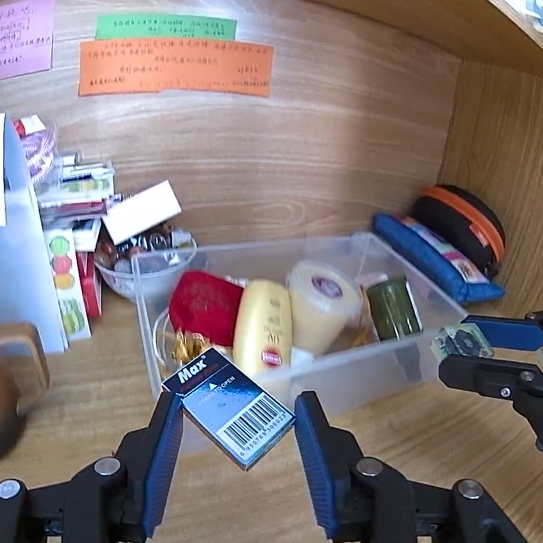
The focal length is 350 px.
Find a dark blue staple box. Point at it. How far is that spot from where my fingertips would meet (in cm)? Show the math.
Where the fingertips would meet: pixel (239, 404), depth ~ 13.1 cm
Dark blue staple box: pixel (228, 415), depth ~ 11.9 cm
Ahead = object depth - fingertip depth = 11.9 - 13.1 = -1.2 cm
Right of the fingertips ~ -0.4 cm
Down from the fingertips ~ 0.1 cm
Distance = sqrt(ahead**2 + right**2 + down**2) = sqrt((-1.2)**2 + (-0.4)**2 + 0.1**2) = 1.3 cm
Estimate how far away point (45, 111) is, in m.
0.26
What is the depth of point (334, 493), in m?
0.07
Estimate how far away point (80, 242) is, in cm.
26.4
